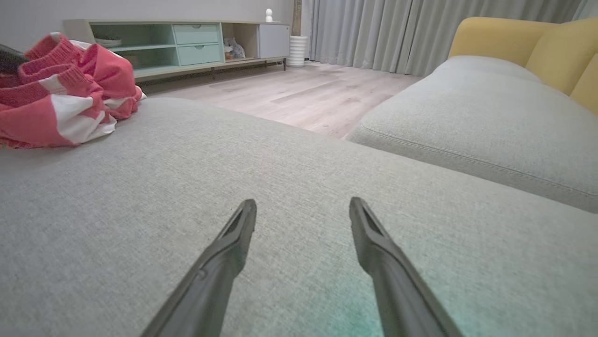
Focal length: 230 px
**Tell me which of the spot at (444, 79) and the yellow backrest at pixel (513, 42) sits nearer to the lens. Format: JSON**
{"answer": "spot at (444, 79)"}

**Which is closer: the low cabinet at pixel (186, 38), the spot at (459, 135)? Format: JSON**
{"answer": "spot at (459, 135)"}

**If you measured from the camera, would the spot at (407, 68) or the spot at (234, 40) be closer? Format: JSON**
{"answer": "spot at (234, 40)"}

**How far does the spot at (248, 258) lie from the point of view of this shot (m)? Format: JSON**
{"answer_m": 0.13}

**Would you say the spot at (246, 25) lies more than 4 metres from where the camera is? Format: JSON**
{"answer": false}

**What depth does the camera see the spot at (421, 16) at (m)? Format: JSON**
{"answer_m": 2.69}

